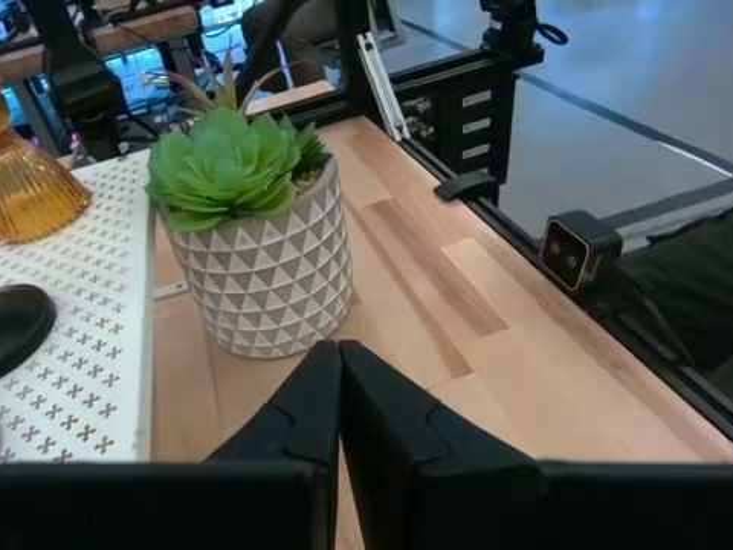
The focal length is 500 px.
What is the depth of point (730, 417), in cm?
28.8
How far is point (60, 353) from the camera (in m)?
0.24
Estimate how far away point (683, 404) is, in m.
0.30
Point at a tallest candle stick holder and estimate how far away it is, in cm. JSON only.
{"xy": [35, 197], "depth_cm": 33.2}
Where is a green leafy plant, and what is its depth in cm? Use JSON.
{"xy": [222, 167], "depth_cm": 32.0}
